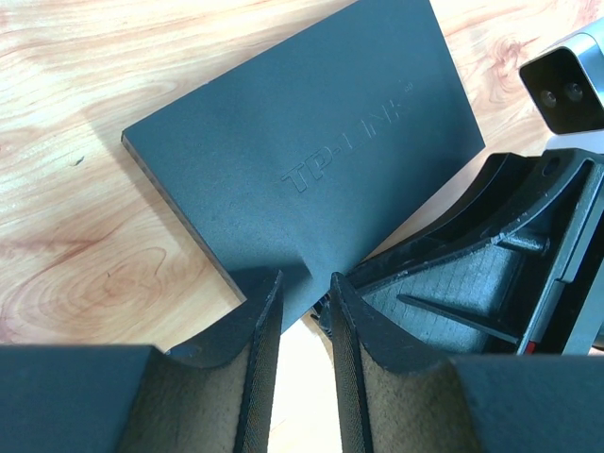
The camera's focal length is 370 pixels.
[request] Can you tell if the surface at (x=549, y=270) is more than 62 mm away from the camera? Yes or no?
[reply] yes
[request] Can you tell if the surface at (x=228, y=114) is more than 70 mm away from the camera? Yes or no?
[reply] yes
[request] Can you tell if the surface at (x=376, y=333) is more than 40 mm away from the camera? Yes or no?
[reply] yes
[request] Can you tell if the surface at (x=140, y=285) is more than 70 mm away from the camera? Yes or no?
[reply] yes
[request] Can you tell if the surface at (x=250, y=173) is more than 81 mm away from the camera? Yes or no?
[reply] yes
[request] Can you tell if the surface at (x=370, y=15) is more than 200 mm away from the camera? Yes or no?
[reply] no
